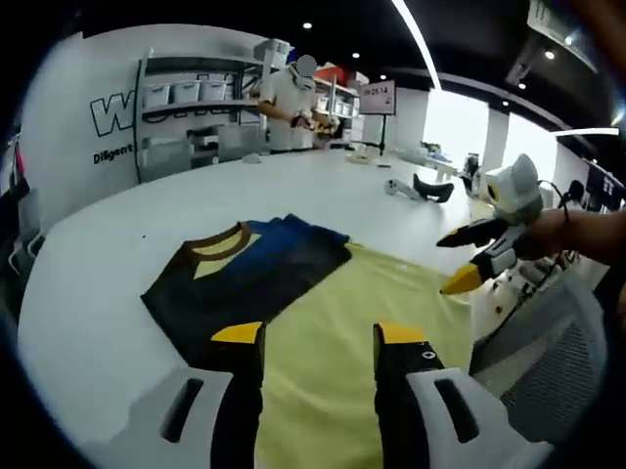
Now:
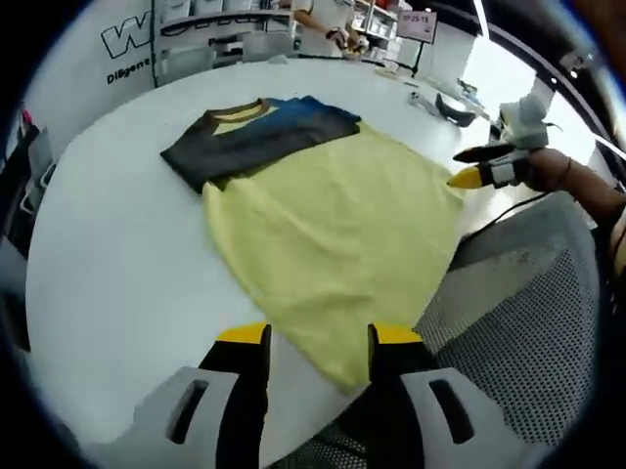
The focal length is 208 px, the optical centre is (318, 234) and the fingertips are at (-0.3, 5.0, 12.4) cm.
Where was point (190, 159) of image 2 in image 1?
[175, 318]
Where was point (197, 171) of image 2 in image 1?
[184, 337]
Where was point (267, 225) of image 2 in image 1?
[278, 405]
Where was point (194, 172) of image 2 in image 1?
[181, 338]
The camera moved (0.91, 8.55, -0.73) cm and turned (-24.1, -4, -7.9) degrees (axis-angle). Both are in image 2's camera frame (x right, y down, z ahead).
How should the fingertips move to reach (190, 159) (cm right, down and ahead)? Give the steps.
Match in image 1: (175, 318)
Lens distortion: too large to triangulate
Depth ≈ 22.8 cm
Right of the camera ≈ -17.1 cm
Down from the camera ≈ -10.0 cm
From the fingertips = (right, down, depth) - fingertips = (-17.1, -10.0, 22.8) - (-0.3, 5.0, 12.4) = (-16.8, -15.0, 10.4) cm
Is that point where the fingertips would close? no
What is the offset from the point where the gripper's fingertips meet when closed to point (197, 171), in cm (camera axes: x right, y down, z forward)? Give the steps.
Match in image 1: (184, 337)
Lens distortion: too large to triangulate
Depth ≈ 20.8 cm
Right of the camera ≈ -14.3 cm
Down from the camera ≈ -7.4 cm
From the fingertips = (right, down, depth) - fingertips = (-14.3, -7.4, 20.8) - (-0.3, 5.0, 12.4) = (-14.0, -12.4, 8.4) cm
Is that point where the fingertips would close? no
